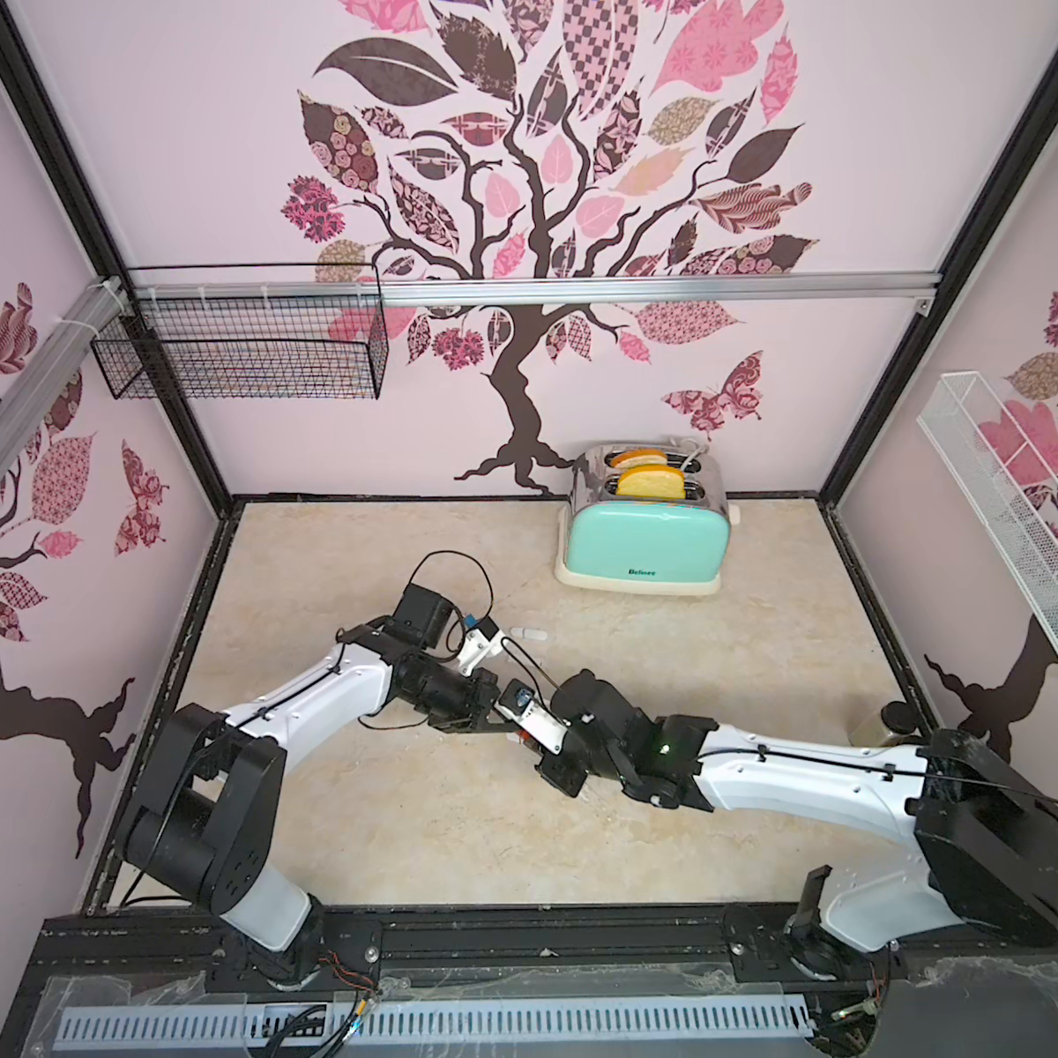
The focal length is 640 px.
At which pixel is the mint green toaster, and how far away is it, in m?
(641, 517), 0.972 m
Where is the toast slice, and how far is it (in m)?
(652, 481), 0.982 m
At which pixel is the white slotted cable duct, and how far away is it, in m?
(621, 1020), 0.713 m
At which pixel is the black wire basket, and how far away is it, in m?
(259, 331), 0.959 m
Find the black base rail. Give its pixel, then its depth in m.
(1021, 995), 0.724 m
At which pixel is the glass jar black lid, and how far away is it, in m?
(899, 716), 0.845 m
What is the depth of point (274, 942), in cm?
61.3
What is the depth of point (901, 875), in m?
0.538
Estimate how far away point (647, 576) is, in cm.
104.0
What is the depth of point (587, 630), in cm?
105.2
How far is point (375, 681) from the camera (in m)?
0.615
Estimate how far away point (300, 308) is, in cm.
93.3
